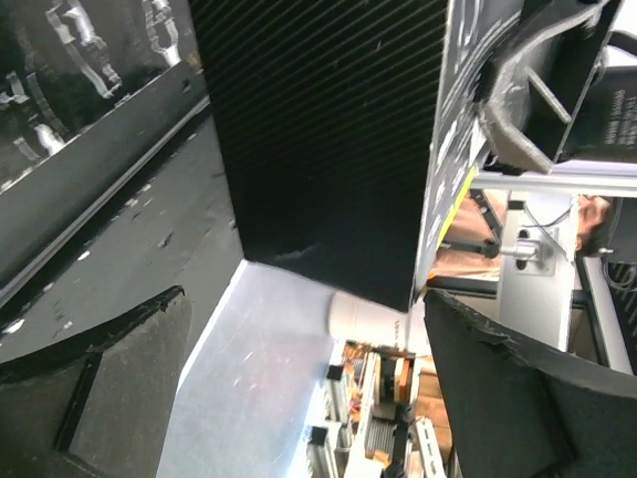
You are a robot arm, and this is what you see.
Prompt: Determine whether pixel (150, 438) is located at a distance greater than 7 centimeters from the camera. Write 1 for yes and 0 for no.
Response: 1

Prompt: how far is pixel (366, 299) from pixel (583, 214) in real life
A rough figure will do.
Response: 88 centimeters.

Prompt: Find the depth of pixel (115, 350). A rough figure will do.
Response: 9 centimeters.

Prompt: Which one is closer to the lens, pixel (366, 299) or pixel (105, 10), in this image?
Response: Pixel (366, 299).

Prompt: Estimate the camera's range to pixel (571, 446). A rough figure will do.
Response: 7 centimeters.

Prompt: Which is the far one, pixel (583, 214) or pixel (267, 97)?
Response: Pixel (583, 214).

